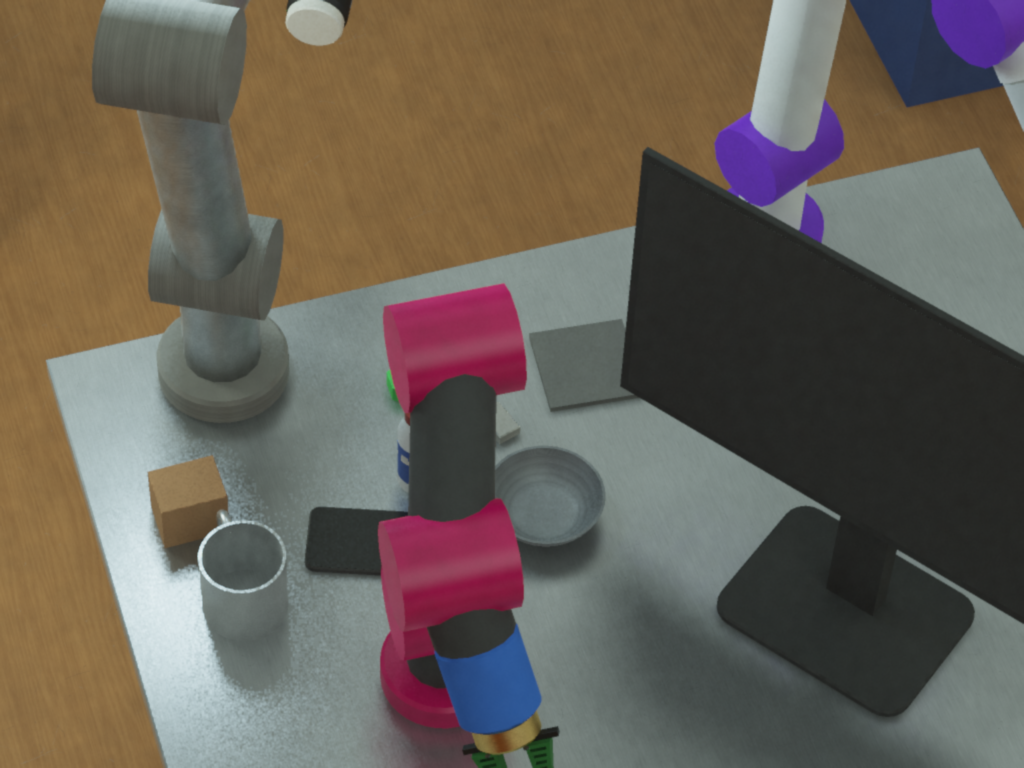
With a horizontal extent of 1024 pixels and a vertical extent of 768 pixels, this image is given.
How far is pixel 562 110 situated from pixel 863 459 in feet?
5.529

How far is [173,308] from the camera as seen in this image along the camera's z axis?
4.289 m

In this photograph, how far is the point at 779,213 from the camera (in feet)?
10.957

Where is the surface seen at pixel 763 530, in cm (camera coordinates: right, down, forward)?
(25.6, 14.9, 319.1)

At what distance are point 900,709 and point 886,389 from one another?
1.247ft

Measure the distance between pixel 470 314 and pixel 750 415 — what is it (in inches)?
18.93

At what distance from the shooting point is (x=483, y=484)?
2.598m

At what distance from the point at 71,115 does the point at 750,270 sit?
1.875 meters

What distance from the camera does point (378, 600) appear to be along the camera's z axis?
312.5 centimetres

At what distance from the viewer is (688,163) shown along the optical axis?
447.9 centimetres

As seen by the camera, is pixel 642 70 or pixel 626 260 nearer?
pixel 626 260

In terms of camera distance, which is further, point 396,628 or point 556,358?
point 556,358

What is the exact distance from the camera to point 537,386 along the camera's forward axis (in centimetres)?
329.5

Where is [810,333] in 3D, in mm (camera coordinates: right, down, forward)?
(272, -46, 2857)

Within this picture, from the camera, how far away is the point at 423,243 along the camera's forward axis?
437.3 centimetres

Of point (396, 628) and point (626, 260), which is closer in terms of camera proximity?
point (396, 628)

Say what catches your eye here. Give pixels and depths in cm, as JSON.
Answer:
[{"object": "box", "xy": [186, 500], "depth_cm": 311.6}, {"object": "bowl", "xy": [549, 494], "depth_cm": 320.5}]

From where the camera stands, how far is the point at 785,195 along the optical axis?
3.317 metres
